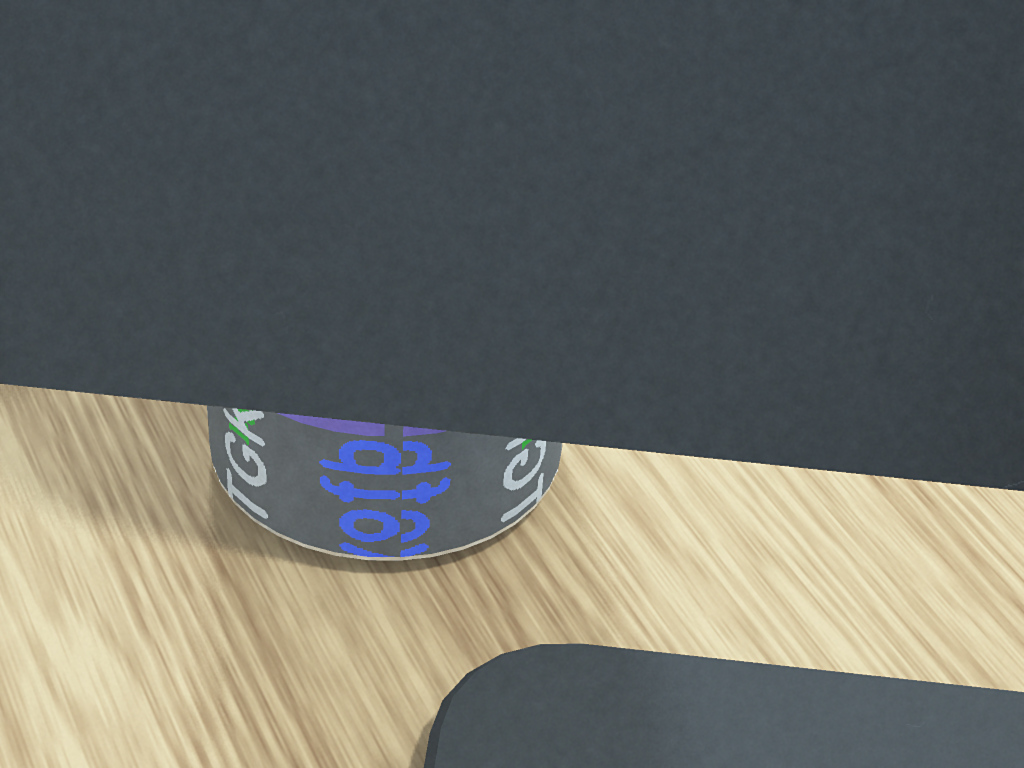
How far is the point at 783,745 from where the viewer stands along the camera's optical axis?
0.342 meters

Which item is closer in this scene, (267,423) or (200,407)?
(267,423)

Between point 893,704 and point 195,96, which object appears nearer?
point 195,96

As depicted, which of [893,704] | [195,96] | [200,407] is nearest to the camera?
[195,96]

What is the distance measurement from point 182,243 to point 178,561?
191 millimetres

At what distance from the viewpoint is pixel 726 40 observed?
18.0cm

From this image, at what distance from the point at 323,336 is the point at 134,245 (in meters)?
0.022

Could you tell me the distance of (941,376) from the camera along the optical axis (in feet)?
0.664

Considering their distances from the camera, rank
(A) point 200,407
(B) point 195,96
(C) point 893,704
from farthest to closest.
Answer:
(A) point 200,407
(C) point 893,704
(B) point 195,96

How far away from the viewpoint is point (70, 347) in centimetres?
21.2

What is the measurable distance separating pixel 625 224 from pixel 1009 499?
0.784ft

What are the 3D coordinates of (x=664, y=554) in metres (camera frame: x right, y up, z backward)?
(0.031, -0.034, -0.392)

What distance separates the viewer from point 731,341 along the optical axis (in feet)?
0.664

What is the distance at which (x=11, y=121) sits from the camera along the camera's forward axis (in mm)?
194

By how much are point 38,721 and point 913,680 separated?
15.9cm

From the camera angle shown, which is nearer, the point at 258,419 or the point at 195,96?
the point at 195,96

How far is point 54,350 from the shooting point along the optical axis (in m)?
0.212

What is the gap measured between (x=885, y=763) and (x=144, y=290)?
18.6 cm

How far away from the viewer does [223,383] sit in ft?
0.698

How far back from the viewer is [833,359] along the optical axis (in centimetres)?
20.2

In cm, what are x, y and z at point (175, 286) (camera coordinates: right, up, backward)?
(-3.6, 1.0, -20.5)

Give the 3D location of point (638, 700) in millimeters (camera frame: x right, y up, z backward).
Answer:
(23, -57, -348)
